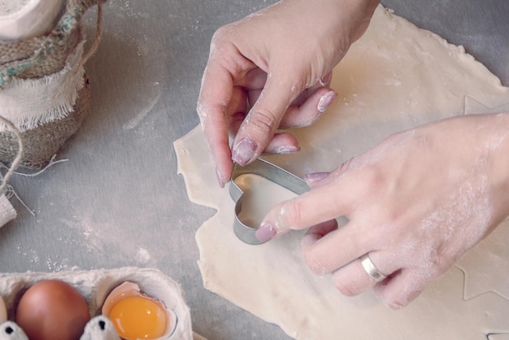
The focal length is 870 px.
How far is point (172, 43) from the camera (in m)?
0.624
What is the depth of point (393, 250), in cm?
49.1
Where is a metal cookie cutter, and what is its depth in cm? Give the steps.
Pixel: (270, 176)
Endpoints: (233, 230), (279, 167)
Size in the image = √((279 - 233)² + (230 - 167)²) = 78 px
Actual size ≈ 5.0 cm
Distance = focal length × actual size / size in the image = 870 × 5.0 / 78 = 55.8 cm
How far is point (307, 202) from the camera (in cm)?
49.0
